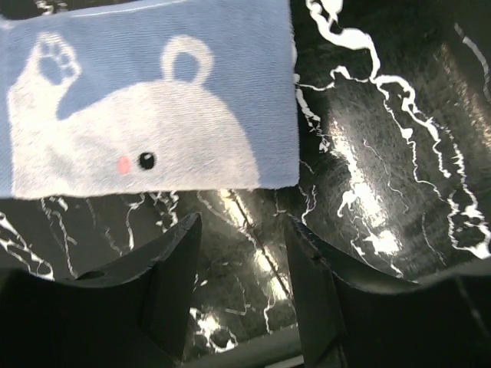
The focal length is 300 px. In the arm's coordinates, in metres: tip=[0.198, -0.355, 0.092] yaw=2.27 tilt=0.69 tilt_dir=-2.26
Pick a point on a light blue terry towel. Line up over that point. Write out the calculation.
Light blue terry towel: pixel (146, 95)
Where the gripper would land: (259, 193)
Gap right in the image ≈ -0.078 m
Gap up in the image ≈ 0.069 m
Image right, in the arm's axes = (cos(yaw), sin(yaw)) = (cos(2.27), sin(2.27)) = (-0.644, 0.765)
Image up, in the arm's axes = (-sin(yaw), cos(yaw)) = (-0.765, -0.644)
Move = gap right × image right + gap up × image up = -0.078 × (-0.644, 0.765) + 0.069 × (-0.765, -0.644) = (-0.003, -0.104) m
New position = tip + move = (0.198, -0.355) + (-0.003, -0.104) = (0.195, -0.459) m
Distance to move = √((-0.003)² + (-0.104)²) = 0.104 m
Lined up before the move (within 0.02 m)? 0.104 ≥ 0.02, so no
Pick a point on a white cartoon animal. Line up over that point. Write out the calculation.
White cartoon animal: pixel (163, 134)
Where the gripper would land: (259, 193)
Gap right in the image ≈ -0.065 m
Gap up in the image ≈ 0.043 m
Image right, in the arm's axes = (cos(yaw), sin(yaw)) = (cos(2.27), sin(2.27)) = (-0.644, 0.765)
Image up, in the arm's axes = (-sin(yaw), cos(yaw)) = (-0.765, -0.644)
Move = gap right × image right + gap up × image up = -0.065 × (-0.644, 0.765) + 0.043 × (-0.765, -0.644) = (0.009, -0.077) m
New position = tip + move = (0.198, -0.355) + (0.009, -0.077) = (0.207, -0.432) m
Distance to move = √(0.009² + (-0.077)²) = 0.078 m
Lined up before the move (within 0.02 m)? 0.078 ≥ 0.02, so no
